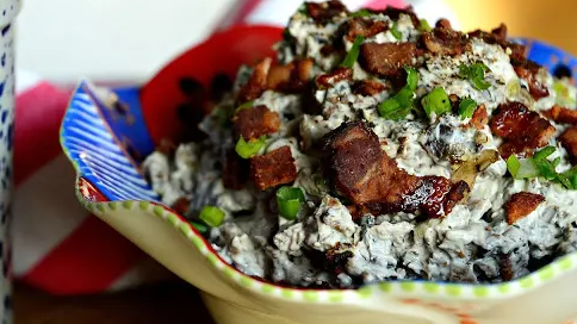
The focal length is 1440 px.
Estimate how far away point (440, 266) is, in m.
0.37
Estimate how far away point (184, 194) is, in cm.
43.4
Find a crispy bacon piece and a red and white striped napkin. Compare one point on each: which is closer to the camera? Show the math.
Crispy bacon piece: at (383, 176), depth ≈ 37.8 cm
Red and white striped napkin: at (42, 108), depth ≈ 49.3 cm
Comparison: 37.8 < 49.3
Closer: crispy bacon piece
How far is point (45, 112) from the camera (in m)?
0.49
